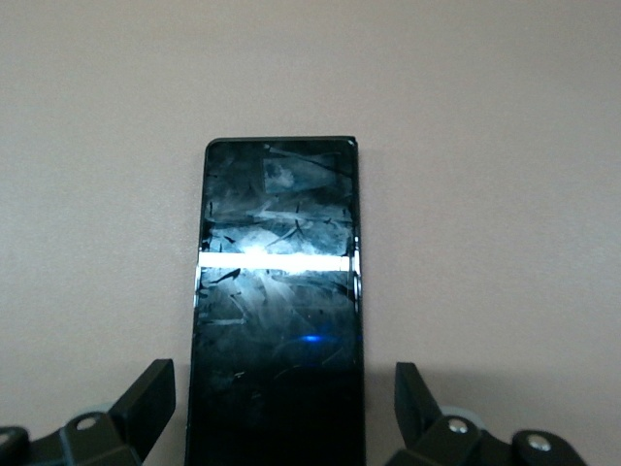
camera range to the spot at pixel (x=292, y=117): 19.1 cm
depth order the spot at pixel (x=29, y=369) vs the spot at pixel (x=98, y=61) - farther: the spot at pixel (x=98, y=61)
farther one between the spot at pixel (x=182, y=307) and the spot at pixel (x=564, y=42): the spot at pixel (x=564, y=42)
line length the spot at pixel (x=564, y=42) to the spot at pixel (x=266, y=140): 16.9 cm
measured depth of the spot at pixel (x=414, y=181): 18.3 cm
